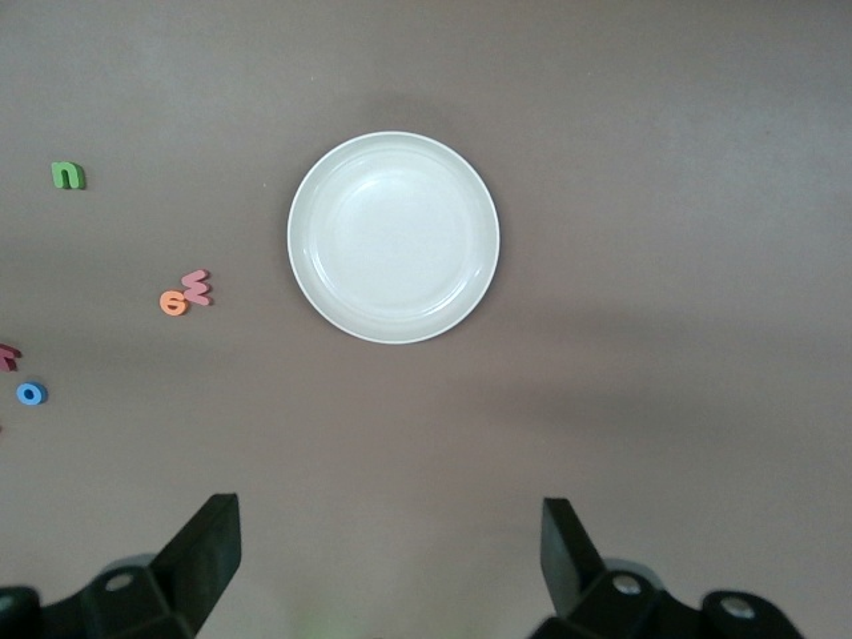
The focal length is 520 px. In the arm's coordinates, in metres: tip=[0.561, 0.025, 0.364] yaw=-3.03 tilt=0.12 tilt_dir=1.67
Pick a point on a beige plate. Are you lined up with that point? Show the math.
Beige plate: pixel (394, 238)
Spot straight below the gripper: (415, 297)
Error right in the image: about -0.020 m
Error up in the image: about 0.059 m
Image right, in the arm's axes = (cos(yaw), sin(yaw)) = (cos(-3.03), sin(-3.03)) = (-0.994, -0.111)
Image up, in the arm's axes = (-sin(yaw), cos(yaw)) = (0.111, -0.994)
Move = error right * image right + error up * image up = -0.020 * (-0.994, -0.111) + 0.059 * (0.111, -0.994) = (0.026, -0.056) m
Goal = tip + move = (0.561, 0.025) + (0.026, -0.056) = (0.587, -0.031) m
Distance to move = sqrt(0.026^2 + (-0.056)^2) = 0.062 m
Lined up (within 0.02 m)? 0.062 >= 0.02, so no
